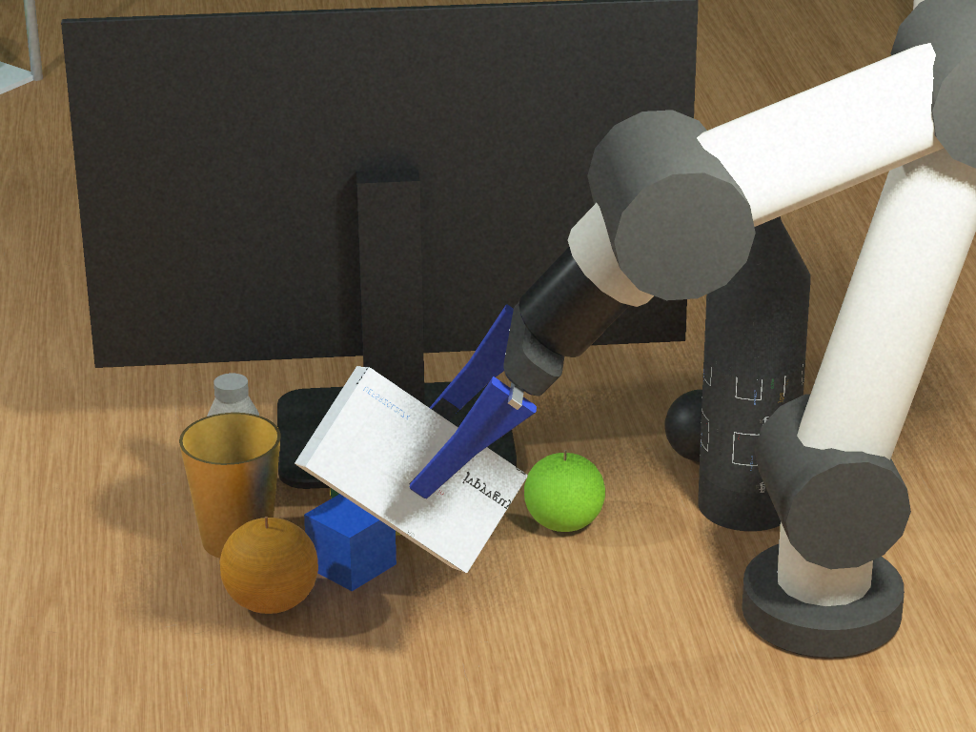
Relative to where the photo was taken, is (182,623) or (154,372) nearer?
(182,623)

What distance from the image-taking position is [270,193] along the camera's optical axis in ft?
7.20

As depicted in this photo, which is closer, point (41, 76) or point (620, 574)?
point (620, 574)

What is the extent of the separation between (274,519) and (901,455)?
23.95 inches

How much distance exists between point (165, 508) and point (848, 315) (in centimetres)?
66.7

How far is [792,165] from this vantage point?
1.78m

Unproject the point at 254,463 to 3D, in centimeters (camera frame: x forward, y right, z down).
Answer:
(210.1, -19.8, 8.3)

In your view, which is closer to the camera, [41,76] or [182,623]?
[182,623]

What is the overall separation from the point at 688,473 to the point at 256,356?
41.1cm

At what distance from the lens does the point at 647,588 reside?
211.4 cm

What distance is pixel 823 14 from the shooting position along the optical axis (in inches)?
128.33

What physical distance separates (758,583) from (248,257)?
547mm

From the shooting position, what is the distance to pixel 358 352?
89.76 inches

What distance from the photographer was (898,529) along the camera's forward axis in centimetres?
198.0

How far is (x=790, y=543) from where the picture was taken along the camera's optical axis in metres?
1.97

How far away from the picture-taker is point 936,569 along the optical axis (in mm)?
2135

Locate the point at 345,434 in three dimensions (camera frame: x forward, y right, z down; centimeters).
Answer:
(192.1, -11.1, 5.3)
